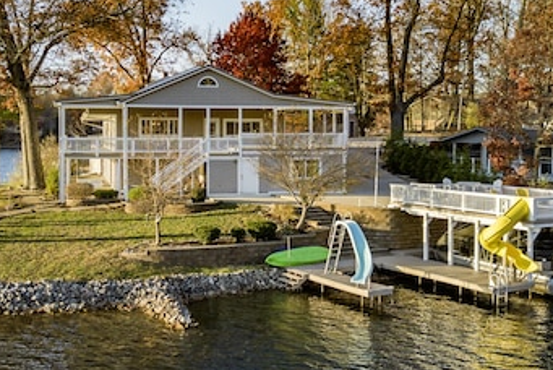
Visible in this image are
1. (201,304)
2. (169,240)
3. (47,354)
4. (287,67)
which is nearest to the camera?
(47,354)

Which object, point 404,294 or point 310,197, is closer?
point 404,294

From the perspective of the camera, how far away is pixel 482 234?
75.4ft

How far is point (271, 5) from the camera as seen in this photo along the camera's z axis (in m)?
63.9

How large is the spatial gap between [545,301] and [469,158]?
23.6 m

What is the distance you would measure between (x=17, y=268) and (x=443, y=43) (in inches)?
1558

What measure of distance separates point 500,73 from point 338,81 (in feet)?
66.0

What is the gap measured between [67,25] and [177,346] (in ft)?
76.9

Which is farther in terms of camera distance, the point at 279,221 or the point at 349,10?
the point at 349,10

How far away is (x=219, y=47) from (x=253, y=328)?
130 ft

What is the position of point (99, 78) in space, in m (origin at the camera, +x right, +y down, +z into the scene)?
(-12.46, -7.49, 48.12)

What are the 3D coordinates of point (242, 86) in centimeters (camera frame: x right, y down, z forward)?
(-172, -491, 3468)

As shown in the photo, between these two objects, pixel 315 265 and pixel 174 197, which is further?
pixel 174 197

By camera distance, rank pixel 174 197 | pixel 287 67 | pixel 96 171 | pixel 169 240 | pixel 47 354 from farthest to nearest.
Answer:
pixel 287 67 → pixel 96 171 → pixel 174 197 → pixel 169 240 → pixel 47 354

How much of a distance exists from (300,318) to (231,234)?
6.34 m

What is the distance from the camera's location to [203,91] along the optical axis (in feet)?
112

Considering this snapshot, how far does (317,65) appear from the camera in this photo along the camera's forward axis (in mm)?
58967

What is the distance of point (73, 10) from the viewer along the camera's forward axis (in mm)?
34610

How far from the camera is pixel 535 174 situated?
3857 centimetres

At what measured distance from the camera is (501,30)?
6413 cm

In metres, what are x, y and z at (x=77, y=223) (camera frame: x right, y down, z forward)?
(-8.10, 1.55, 27.85)

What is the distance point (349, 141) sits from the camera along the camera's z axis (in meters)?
39.7

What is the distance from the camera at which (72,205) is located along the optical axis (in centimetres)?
3137
